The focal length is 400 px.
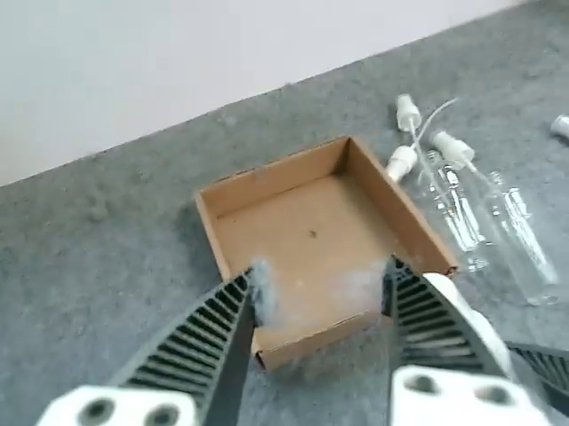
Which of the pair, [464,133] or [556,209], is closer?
[556,209]

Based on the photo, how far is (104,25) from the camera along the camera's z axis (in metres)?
0.359

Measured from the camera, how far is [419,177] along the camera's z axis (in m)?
0.364

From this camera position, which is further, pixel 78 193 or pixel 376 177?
pixel 78 193

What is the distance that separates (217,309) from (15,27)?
35.0 centimetres

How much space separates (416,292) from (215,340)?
0.180ft

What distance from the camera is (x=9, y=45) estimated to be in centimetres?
33.7

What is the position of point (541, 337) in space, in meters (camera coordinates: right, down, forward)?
(0.177, 0.086, 0.276)

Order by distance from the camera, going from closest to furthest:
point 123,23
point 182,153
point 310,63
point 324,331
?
point 324,331, point 123,23, point 182,153, point 310,63

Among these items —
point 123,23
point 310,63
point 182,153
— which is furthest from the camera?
point 310,63

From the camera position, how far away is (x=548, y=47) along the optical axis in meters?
0.448

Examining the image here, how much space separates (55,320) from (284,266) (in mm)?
186

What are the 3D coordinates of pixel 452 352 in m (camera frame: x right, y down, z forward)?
(0.036, 0.030, 0.087)

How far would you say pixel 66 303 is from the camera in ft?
1.074

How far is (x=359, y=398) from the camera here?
26.6 centimetres

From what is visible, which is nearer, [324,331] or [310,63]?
[324,331]

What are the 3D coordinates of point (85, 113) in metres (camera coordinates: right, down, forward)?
(-0.200, -0.101, 0.408)

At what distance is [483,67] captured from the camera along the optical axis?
1.448 ft

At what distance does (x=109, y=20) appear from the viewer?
358 millimetres

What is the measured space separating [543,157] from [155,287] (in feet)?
1.175

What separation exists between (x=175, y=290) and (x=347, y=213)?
0.515 feet

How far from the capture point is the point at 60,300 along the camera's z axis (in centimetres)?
33.0

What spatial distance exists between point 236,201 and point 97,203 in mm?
140
